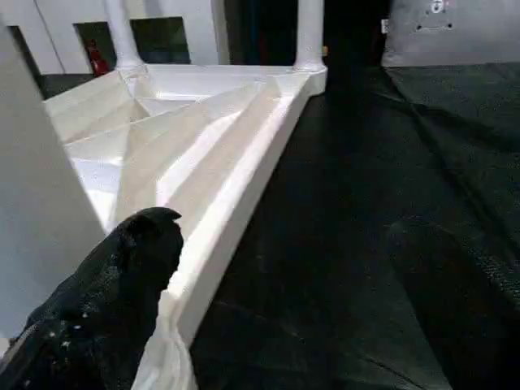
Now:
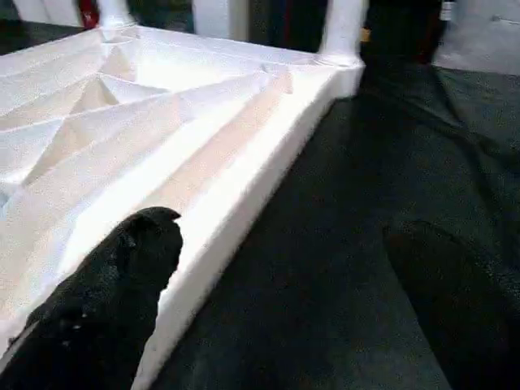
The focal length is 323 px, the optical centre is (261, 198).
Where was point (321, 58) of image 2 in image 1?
[297, 68]
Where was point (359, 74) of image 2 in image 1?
[325, 75]
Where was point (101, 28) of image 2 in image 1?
[119, 70]
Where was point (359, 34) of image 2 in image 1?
[322, 48]
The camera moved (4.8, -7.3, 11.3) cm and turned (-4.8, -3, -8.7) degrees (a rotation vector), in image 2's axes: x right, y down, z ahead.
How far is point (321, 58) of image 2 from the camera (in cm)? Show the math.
Same point in image 1: (297, 68)
Lens distortion: small
With the camera's turn undone = (297, 68) rotated by (4.8, 3, 8.7) degrees = (338, 43)
Parallax in x = 338 - 321 = 17 px
Pixels from centre = 338 - 261 = 77 px
Depth = (focal length × move right - pixels from centre × move ahead) / parallax = (323 × 4.8 - 77 × 11.3) / 17 = (1550.4 - 870.1) / 17 = 680.3 / 17 = 40.0 cm
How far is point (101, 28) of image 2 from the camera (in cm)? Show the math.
Same point in image 1: (119, 70)
Lens distortion: small
With the camera's turn undone = (119, 70) rotated by (4.8, 3, 8.7) degrees = (157, 21)
Parallax in x = 157 - 101 = 56 px
Pixels from centre = 157 - 261 = -104 px
Depth = (focal length × move right - pixels from centre × move ahead) / parallax = (323 × 4.8 - (-104) × 11.3) / 56 = (1550.4 - (-1175.2)) / 56 = 2725.6 / 56 = 48.7 cm
